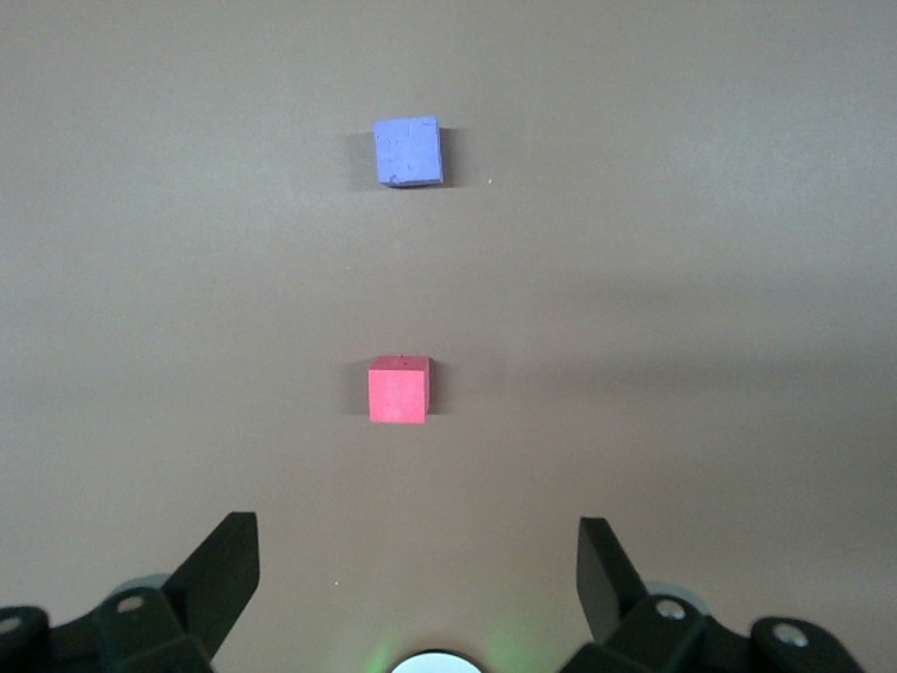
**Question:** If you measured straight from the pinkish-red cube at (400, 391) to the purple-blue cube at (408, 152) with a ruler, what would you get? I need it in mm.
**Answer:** around 243mm

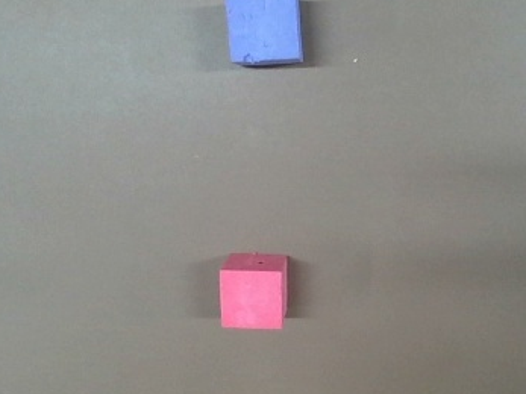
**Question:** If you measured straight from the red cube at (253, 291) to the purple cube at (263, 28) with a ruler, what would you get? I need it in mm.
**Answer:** around 240mm

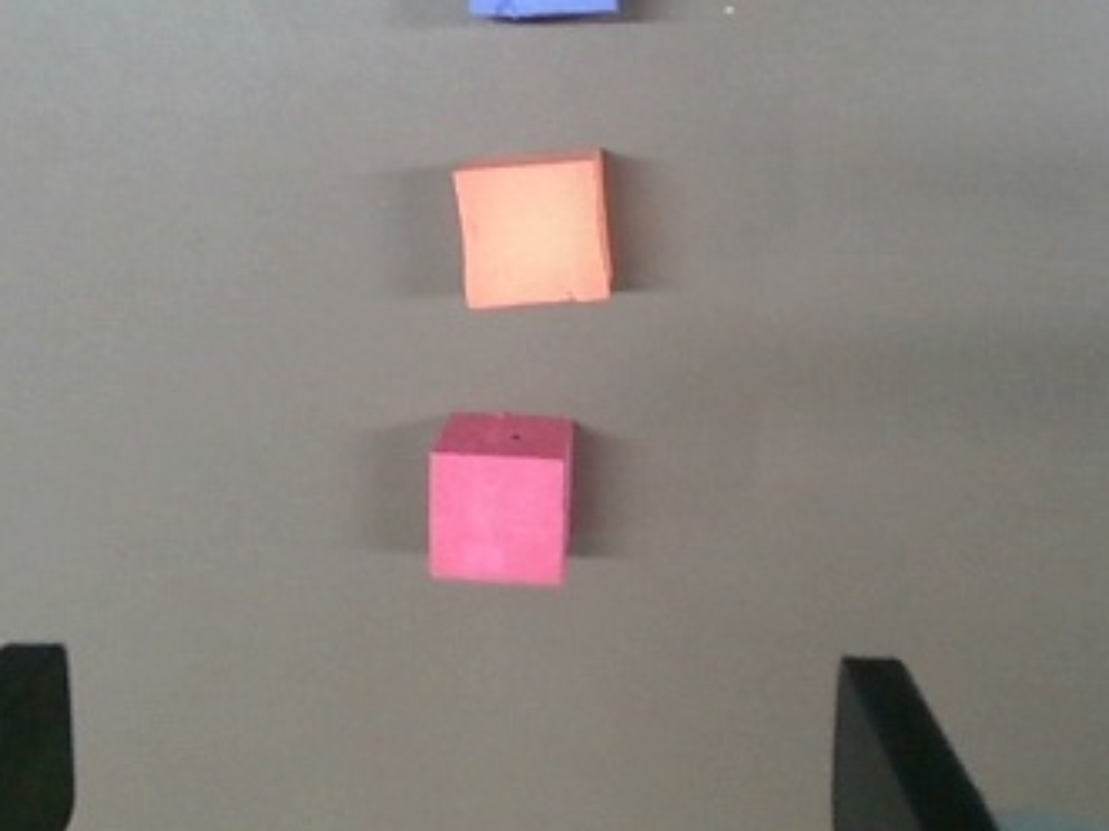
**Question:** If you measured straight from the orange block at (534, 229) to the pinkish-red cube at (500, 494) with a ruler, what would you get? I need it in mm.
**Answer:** around 121mm

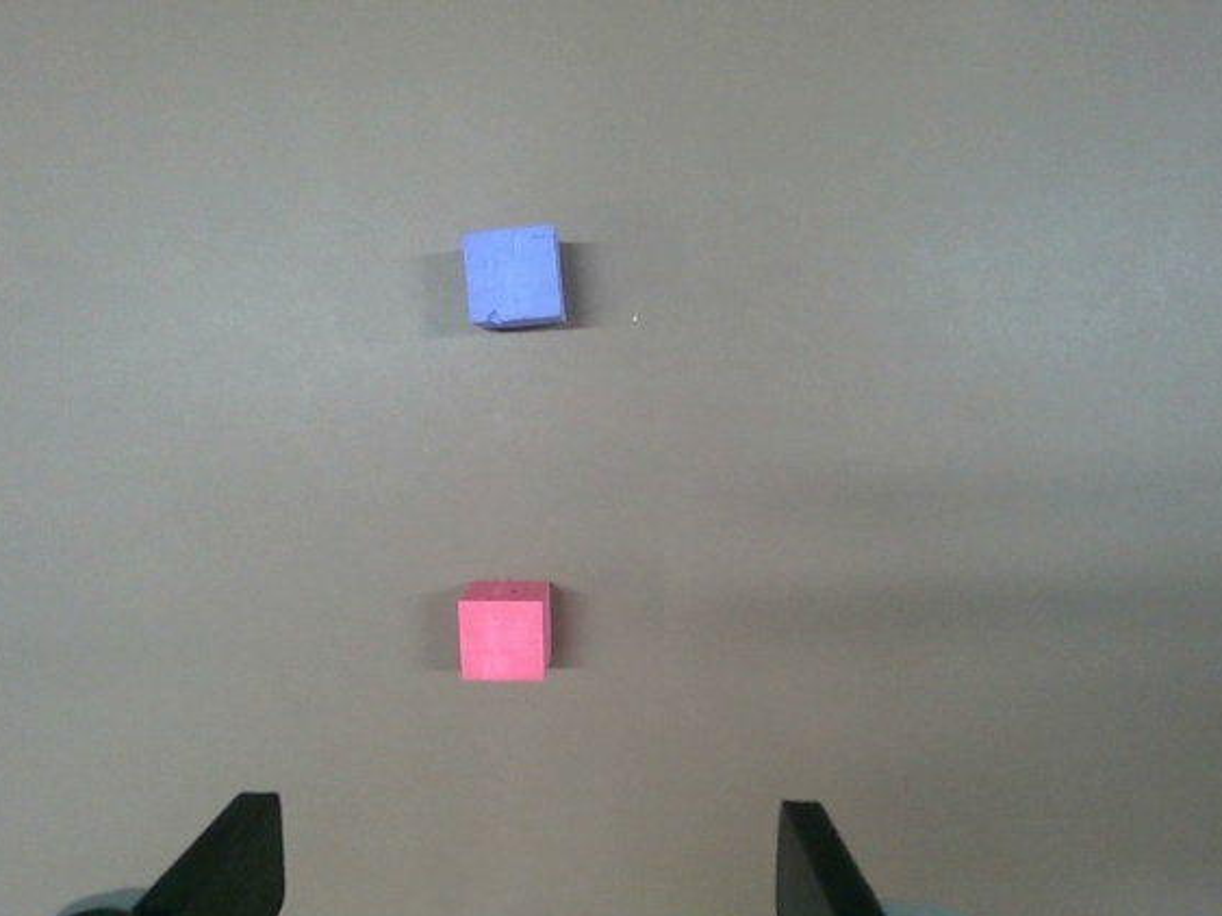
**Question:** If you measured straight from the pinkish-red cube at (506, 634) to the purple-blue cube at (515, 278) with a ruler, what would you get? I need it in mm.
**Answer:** around 243mm

